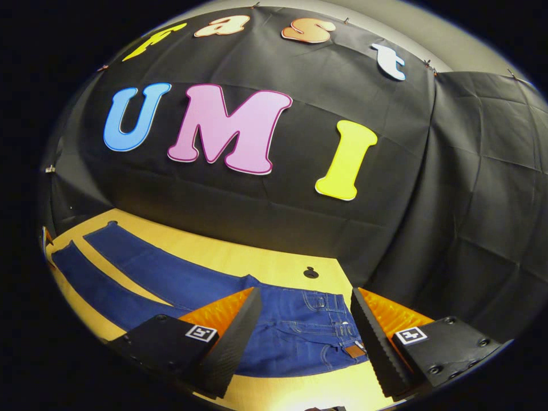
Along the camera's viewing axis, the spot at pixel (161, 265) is 41 cm out.
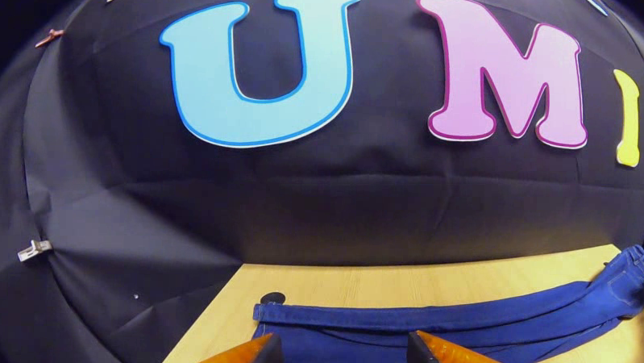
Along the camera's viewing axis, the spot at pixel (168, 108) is 38 cm out.
